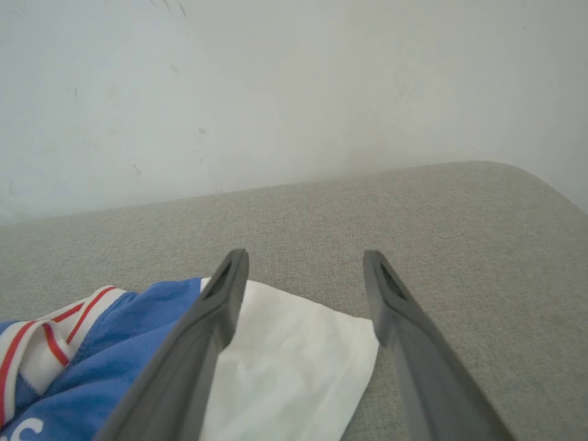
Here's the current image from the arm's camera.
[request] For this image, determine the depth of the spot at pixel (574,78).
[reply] 40.6 centimetres
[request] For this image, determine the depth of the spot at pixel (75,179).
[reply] 50.0 centimetres
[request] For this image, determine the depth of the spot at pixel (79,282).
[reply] 27.4 centimetres
